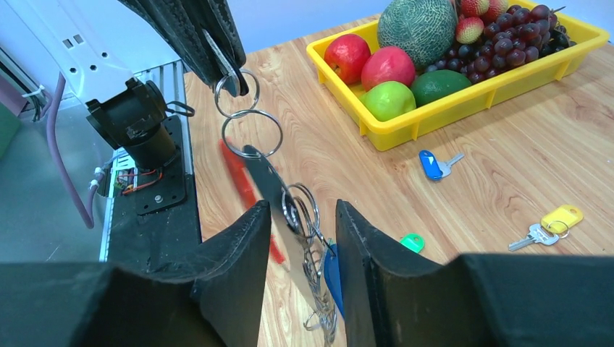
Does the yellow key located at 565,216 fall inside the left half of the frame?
no

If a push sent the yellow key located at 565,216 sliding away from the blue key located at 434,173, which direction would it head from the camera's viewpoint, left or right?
right

